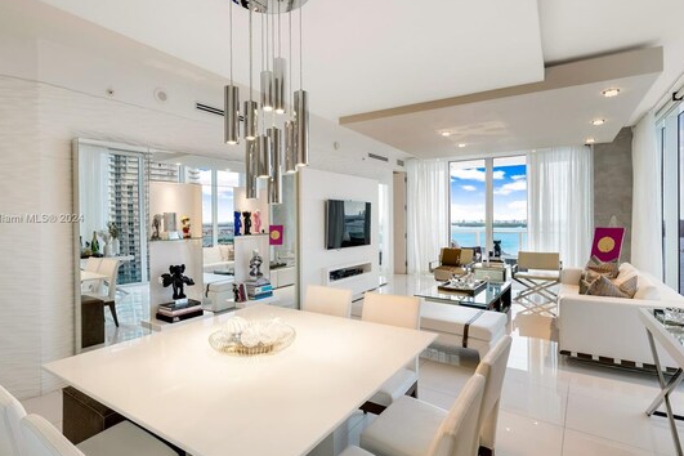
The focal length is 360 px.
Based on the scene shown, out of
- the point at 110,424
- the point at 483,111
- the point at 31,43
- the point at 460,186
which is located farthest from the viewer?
the point at 460,186

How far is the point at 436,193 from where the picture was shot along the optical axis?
8.52 m

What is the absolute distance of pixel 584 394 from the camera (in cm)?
298

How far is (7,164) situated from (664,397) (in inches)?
196

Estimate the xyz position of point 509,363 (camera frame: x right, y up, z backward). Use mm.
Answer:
(1622, -1316, -3606)

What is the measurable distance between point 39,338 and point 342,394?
111 inches

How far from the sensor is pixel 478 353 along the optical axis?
361cm

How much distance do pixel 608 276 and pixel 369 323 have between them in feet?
13.3

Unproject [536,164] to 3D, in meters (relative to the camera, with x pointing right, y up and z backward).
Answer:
(3.88, 1.29, -7.34)

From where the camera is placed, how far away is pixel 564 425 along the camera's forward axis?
101 inches

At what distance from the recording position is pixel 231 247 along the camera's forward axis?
14.3 ft

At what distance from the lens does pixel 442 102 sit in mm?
4131

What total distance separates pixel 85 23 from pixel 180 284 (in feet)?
7.90

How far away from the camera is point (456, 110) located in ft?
13.7

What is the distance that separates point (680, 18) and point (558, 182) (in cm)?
478

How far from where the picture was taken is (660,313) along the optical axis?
2.53m

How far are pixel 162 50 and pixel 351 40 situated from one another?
1490mm

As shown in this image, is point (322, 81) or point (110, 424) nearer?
point (110, 424)

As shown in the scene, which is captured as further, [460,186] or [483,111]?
[460,186]

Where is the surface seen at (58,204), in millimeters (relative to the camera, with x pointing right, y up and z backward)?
(-2369, 201, -2944)

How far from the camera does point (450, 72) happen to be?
3.36 metres

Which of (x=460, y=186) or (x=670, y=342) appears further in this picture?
(x=460, y=186)

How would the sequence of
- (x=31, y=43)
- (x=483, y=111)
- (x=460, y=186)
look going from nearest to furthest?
1. (x=31, y=43)
2. (x=483, y=111)
3. (x=460, y=186)
